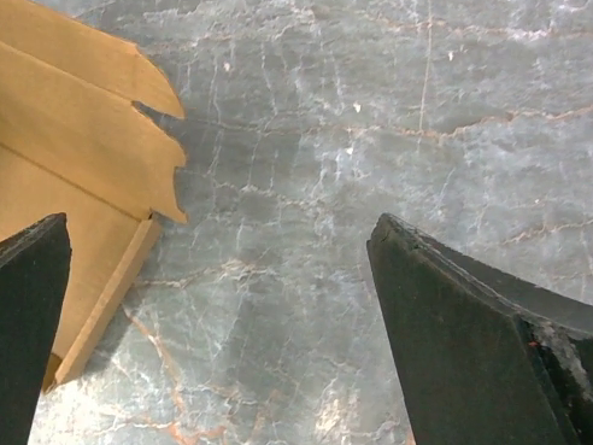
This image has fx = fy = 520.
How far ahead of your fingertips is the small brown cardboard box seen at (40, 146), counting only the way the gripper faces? 3.3 inches
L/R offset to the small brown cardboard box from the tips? 3.4 inches to the left
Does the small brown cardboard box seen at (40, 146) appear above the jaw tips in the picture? yes
